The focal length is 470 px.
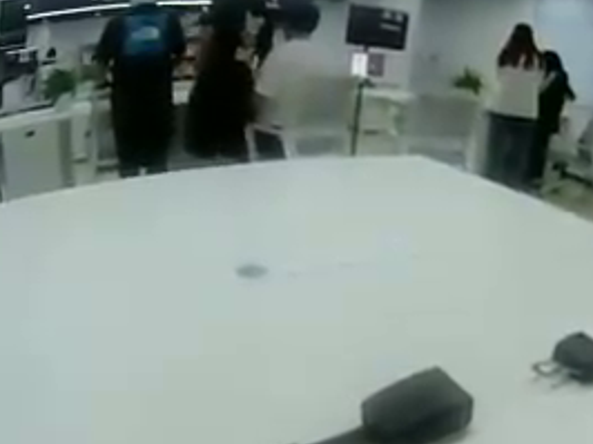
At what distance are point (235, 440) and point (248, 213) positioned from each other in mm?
540

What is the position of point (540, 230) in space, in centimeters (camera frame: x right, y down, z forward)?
(45.5, 0.9, 80.3)

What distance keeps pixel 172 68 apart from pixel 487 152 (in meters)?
3.054

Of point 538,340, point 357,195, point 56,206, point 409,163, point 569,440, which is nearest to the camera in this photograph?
point 569,440

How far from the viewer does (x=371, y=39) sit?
4.091m

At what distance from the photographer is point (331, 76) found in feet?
9.736

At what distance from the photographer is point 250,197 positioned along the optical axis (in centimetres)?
93.3

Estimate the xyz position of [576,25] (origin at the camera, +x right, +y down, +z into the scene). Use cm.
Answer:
(334.5, -268.8, 491.9)

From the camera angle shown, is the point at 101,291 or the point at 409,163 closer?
the point at 101,291

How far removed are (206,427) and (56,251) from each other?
438 mm

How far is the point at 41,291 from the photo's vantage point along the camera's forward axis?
1.705ft

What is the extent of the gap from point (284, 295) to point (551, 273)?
0.393 meters

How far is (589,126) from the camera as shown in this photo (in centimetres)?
431.4

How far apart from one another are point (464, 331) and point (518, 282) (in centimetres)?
17.3

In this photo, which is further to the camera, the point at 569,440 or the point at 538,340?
the point at 538,340

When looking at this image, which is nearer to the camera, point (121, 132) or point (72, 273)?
point (72, 273)

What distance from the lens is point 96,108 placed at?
9.273ft

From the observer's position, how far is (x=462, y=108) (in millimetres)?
3988

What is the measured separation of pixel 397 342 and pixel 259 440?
0.183m

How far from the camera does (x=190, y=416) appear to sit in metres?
0.337

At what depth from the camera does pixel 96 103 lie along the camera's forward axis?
9.258 ft

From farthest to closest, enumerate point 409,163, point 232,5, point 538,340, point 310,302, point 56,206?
1. point 232,5
2. point 409,163
3. point 56,206
4. point 310,302
5. point 538,340

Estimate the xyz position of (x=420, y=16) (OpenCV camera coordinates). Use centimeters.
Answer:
(173.0, -327.1, 675.5)
